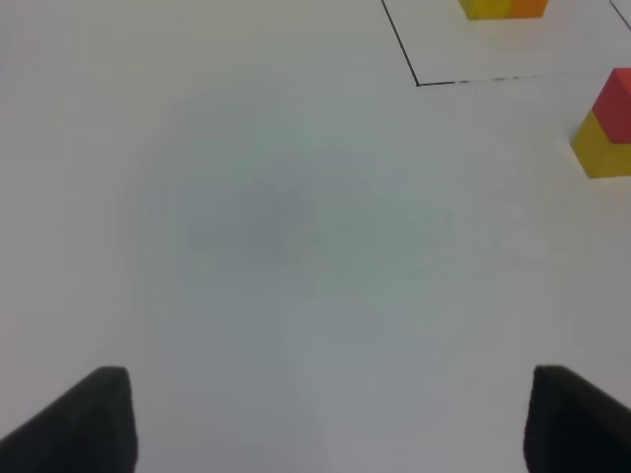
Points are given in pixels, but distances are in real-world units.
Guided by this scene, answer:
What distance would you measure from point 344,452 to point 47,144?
12.42 inches

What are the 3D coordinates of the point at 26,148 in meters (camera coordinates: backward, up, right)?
(-0.456, 0.064, -0.217)

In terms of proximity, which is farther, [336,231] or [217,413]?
[336,231]

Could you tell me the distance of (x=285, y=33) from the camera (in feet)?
1.783

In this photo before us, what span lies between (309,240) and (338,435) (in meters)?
0.132

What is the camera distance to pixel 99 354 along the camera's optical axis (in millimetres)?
358

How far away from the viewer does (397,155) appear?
0.458m

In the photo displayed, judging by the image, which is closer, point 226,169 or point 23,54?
point 226,169

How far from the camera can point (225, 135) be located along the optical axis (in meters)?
0.468

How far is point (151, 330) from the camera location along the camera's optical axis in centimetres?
36.8

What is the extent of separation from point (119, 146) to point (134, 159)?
1.9 cm

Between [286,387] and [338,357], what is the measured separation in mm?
36

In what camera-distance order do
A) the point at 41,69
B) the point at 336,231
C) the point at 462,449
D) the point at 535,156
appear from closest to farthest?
the point at 462,449 → the point at 336,231 → the point at 535,156 → the point at 41,69

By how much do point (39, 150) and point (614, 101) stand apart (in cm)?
41.8

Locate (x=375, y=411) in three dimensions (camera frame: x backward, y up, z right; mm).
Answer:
(-342, -101, 34)

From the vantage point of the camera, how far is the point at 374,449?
0.330 metres

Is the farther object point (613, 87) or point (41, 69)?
point (41, 69)

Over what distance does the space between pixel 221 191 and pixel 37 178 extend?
5.24 inches

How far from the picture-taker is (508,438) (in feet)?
1.101

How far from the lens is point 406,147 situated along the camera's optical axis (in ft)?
1.520

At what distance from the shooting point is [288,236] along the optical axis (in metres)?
0.412

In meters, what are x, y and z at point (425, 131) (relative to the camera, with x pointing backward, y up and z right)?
(-0.474, 0.080, 0.087)

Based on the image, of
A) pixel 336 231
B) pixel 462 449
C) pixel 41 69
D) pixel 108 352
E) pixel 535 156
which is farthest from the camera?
pixel 41 69
